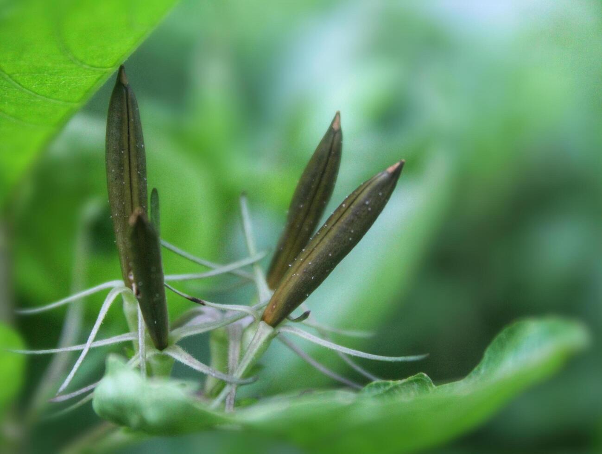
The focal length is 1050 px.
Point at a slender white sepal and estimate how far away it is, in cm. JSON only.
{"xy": [345, 349], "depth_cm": 10.8}
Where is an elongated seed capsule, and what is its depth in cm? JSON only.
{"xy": [125, 166], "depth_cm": 10.8}
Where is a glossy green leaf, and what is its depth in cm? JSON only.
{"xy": [364, 407], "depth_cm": 9.9}
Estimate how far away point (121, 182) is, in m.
0.108
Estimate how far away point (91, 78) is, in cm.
11.3
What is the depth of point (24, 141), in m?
0.127
